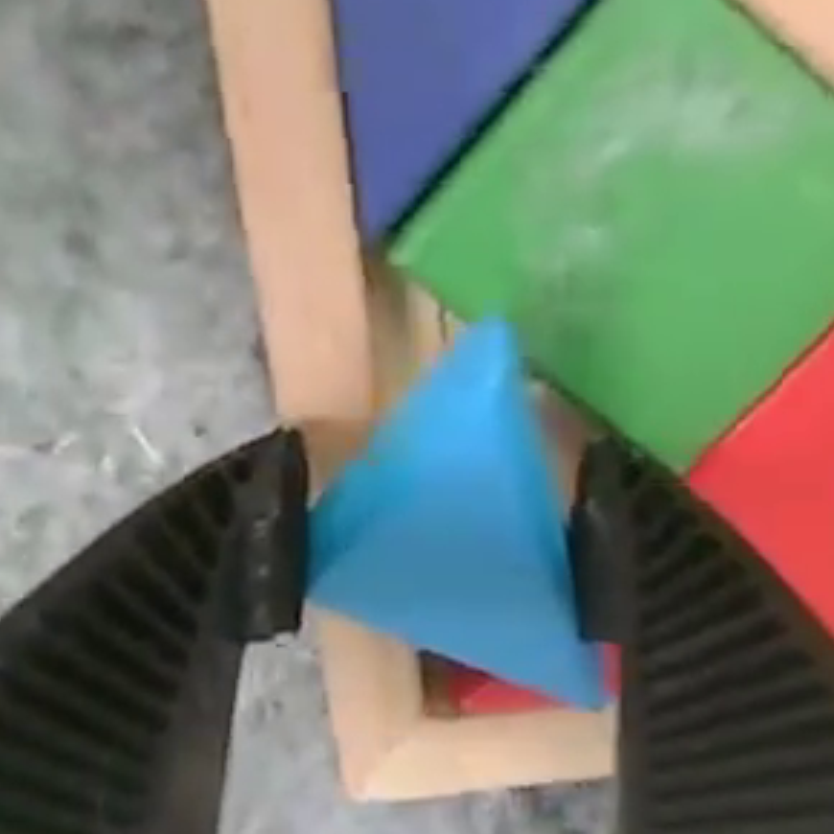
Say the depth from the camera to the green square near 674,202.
118 mm
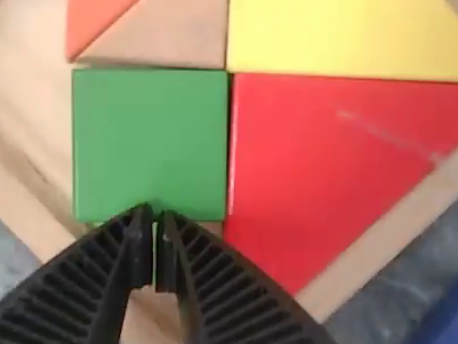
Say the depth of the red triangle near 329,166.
125 mm
